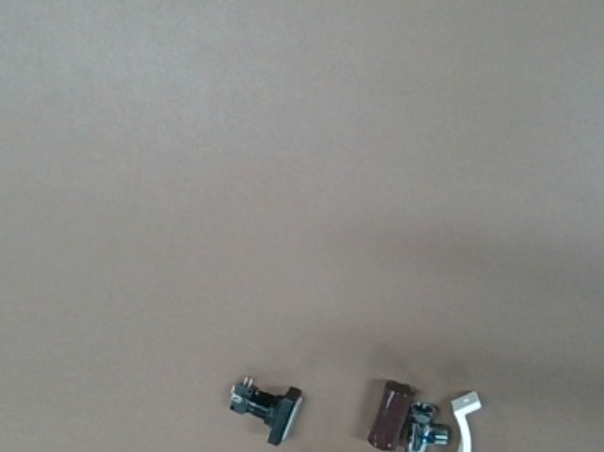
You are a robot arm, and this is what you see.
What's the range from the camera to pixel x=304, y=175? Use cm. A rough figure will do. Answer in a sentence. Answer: Pixel x=304, y=175 has a depth from the camera of 58cm.
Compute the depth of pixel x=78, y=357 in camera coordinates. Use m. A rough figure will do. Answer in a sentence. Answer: Pixel x=78, y=357 is at a depth of 0.61m.
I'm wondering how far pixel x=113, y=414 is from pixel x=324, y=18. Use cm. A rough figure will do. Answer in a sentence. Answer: Measured in 3D, the distance from pixel x=324, y=18 to pixel x=113, y=414 is 42cm.
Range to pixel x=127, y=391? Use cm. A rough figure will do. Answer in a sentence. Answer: The estimated depth of pixel x=127, y=391 from the camera is 62cm.
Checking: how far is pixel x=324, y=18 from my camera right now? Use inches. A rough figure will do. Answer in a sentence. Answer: The estimated depth of pixel x=324, y=18 from the camera is 22in.
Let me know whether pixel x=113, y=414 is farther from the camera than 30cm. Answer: yes
